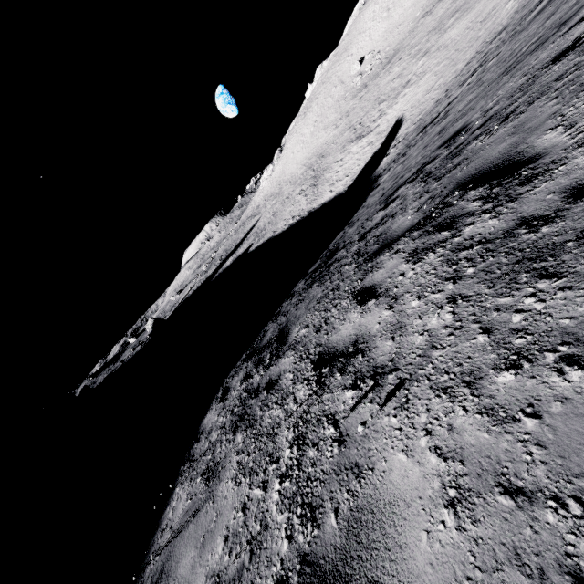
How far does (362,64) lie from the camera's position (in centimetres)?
5619

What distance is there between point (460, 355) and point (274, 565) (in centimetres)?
193

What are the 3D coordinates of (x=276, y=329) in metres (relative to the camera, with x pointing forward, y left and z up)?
(6.86, 0.35, -0.89)

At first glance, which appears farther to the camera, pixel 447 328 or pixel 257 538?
pixel 257 538

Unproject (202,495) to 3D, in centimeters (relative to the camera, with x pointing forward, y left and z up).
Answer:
(369, 113, -256)

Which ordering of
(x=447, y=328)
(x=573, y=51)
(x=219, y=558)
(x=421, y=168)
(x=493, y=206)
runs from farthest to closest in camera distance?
(x=421, y=168) > (x=573, y=51) > (x=493, y=206) > (x=219, y=558) > (x=447, y=328)

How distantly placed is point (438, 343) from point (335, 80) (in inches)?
3051

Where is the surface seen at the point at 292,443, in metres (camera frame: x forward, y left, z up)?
(2.89, 0.00, -1.50)

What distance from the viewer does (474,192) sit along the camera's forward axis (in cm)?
334

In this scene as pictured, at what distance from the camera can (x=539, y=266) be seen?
1.94m

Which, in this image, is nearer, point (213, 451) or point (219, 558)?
point (219, 558)

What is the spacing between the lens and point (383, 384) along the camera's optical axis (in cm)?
237

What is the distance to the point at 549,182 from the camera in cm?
245

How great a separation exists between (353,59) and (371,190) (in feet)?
193

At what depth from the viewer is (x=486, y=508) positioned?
4.17ft

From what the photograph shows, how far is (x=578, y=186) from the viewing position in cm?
217

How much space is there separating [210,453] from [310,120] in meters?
77.5

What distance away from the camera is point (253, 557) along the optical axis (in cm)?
224

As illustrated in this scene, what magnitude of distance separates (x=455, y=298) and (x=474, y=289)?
0.49 feet

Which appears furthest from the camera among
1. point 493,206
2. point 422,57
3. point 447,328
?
point 422,57

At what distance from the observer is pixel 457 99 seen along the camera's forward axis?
1277cm

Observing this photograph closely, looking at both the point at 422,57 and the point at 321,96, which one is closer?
the point at 422,57

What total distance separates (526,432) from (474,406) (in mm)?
282
